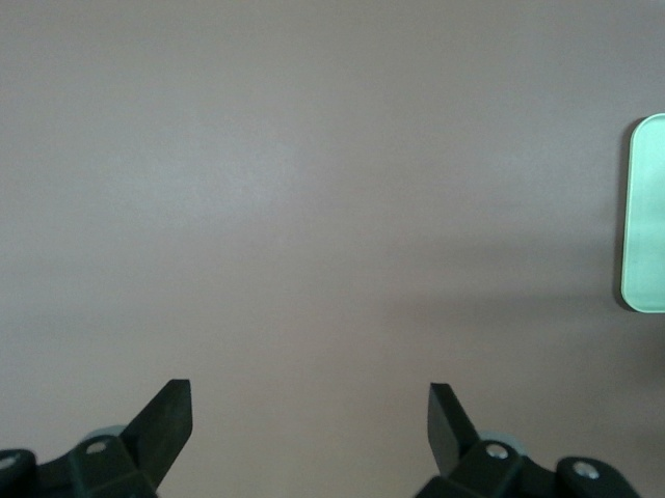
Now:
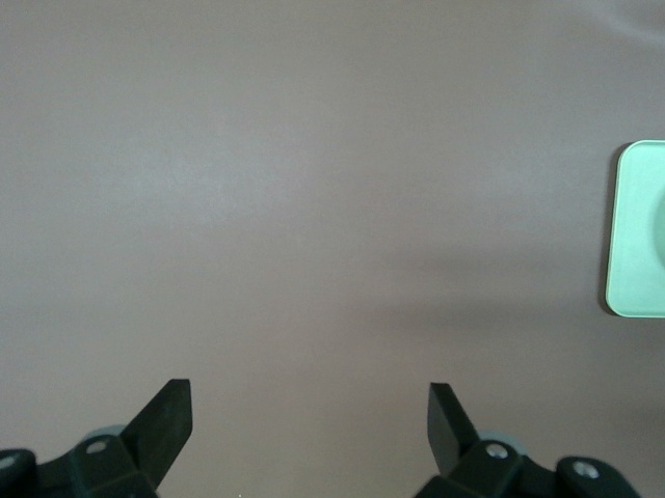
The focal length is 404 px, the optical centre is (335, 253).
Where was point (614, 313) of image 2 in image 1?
[631, 309]
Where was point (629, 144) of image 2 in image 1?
[642, 119]
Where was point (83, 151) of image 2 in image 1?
[54, 157]
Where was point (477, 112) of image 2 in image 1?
[468, 93]
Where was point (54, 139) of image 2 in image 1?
[24, 146]
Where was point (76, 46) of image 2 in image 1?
[40, 46]
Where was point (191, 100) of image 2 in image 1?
[161, 97]
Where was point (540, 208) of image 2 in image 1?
[543, 195]
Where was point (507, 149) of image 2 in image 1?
[503, 132]
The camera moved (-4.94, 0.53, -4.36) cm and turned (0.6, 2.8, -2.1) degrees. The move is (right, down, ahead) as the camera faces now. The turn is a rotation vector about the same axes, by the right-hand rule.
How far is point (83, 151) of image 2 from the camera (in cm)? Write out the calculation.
Same point in image 1: (54, 157)
Lens distortion: small
Without the rotation = (54, 157) rotated by (-0.6, -2.8, 2.1) degrees = (28, 147)
Parallax in x = 28 − 83 = -55 px
Pixels from centre = 28 − 335 = -307 px
Depth = (focal length × move right − pixels from centre × move ahead) ÷ parallax = (404 × (-4.94) − (-307) × (-4.36)) ÷ (-55) = (-1995.76 − 1338.52) ÷ (-55) = -3334.28 ÷ (-55) = 60.6 cm
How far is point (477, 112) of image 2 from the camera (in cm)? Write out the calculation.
Same point in image 1: (468, 93)
Lens distortion: small
Without the rotation = (468, 93) rotated by (-0.6, -2.8, 2.1) degrees = (452, 105)
Parallax in x = 452 − 477 = -25 px
Pixels from centre = 452 − 335 = 117 px
Depth = (focal length × move right − pixels from centre × move ahead) ÷ parallax = (404 × (-4.94) − 117 × (-4.36)) ÷ (-25) = (-1995.76 − (-510.12)) ÷ (-25) = -1485.64 ÷ (-25) = 59.4 cm
